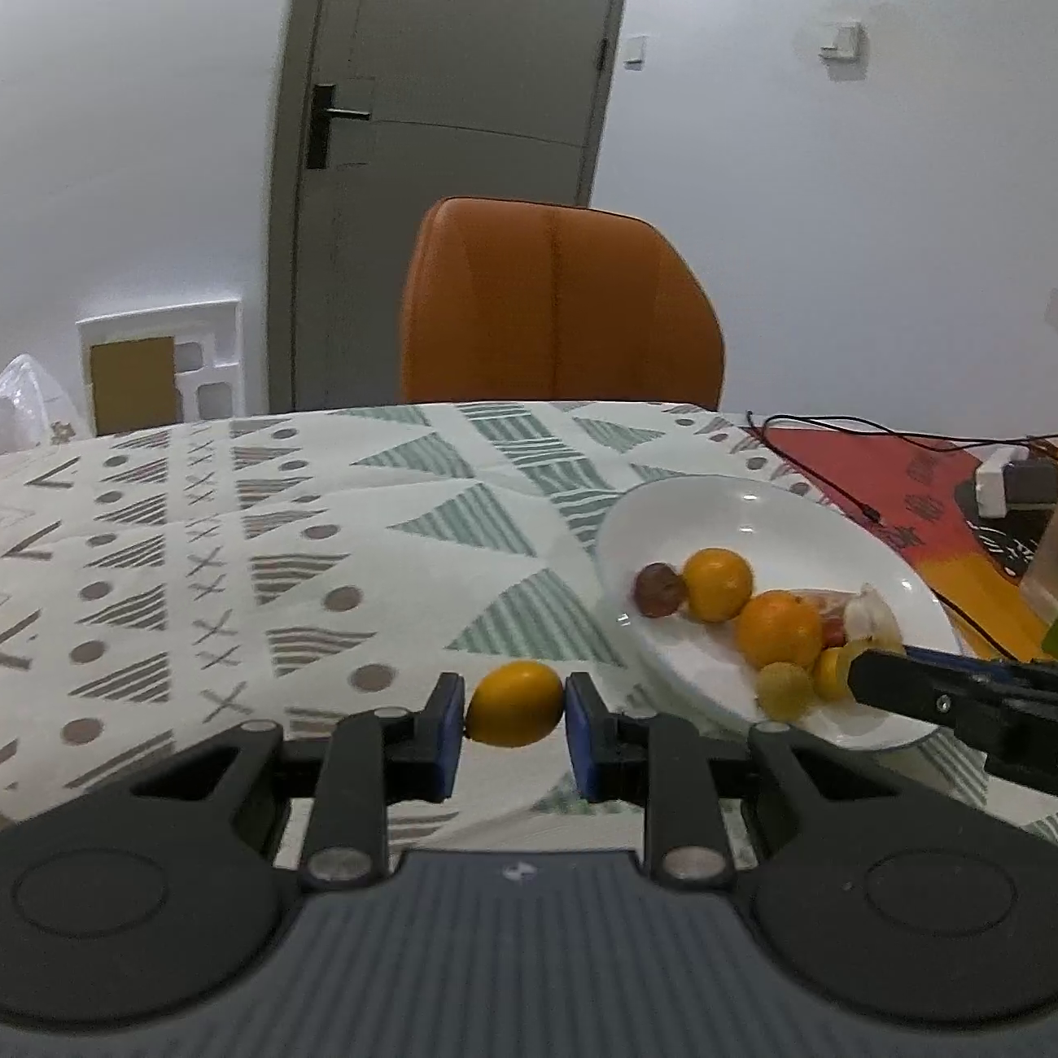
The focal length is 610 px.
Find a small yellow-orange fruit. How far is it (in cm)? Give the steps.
Pixel: (517, 697)
Edges: (514, 661), (514, 747)
Span in pixels = 747 - 661 = 86 px
True span ≈ 2.1 cm
Distance = focal length · true span / span in pixels = 610 · 2.1 / 86 = 14.9 cm
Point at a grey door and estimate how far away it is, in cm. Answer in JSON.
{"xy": [443, 123], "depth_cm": 128.5}
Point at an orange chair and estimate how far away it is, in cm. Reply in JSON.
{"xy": [561, 302], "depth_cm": 75.1}
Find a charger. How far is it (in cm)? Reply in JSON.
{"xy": [1013, 485], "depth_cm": 47.0}
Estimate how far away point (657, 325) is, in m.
0.79
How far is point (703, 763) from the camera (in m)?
0.08
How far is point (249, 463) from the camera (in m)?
0.37
